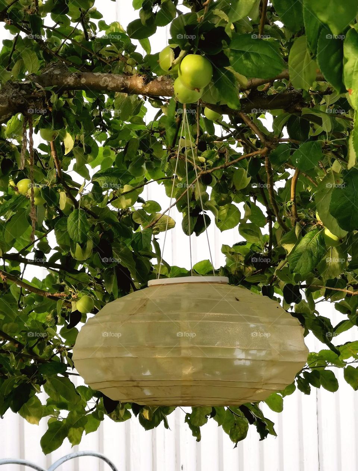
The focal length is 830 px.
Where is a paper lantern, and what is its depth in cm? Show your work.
Position in the image: (190, 344)
Endpoints: (75, 348), (303, 342)
Apparent size = sqrt((303 - 75)^2 + (348 - 342)^2) = 228 px
True size: about 31.3 cm
Distance = focal length * true size / apparent size = 830 * 31.3 / 228 = 113.9 cm
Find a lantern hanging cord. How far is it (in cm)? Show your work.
Position in the image: (187, 186)
Endpoints: (184, 104), (191, 275)
Apparent size = sqrt((191 - 184)^2 + (275 - 104)^2) = 171 px
True size: about 26.3 cm
Distance = focal length * true size / apparent size = 830 * 26.3 / 171 = 127.7 cm
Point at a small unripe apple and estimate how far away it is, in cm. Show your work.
Position in the image: (195, 71)
Endpoints: (190, 54), (201, 88)
Apparent size = sqrt((201 - 190)^2 + (88 - 54)^2) = 36 px
True size: about 4.4 cm
Distance = focal length * true size / apparent size = 830 * 4.4 / 36 = 101.4 cm
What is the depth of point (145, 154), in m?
1.878
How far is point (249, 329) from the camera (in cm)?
112.2
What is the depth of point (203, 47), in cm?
101.5
